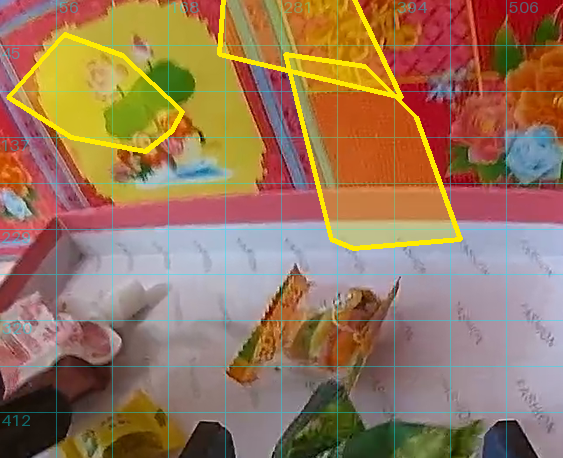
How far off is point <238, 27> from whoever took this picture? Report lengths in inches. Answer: 8
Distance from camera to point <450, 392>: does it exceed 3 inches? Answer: yes
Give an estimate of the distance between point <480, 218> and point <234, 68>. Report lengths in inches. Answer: 5
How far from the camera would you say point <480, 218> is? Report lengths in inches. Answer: 8
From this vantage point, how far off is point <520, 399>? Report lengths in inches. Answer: 6
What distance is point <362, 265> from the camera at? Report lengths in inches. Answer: 9
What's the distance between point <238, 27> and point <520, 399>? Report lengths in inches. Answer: 7
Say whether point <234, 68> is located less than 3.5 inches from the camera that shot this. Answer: no
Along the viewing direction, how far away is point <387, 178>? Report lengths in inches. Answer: 9
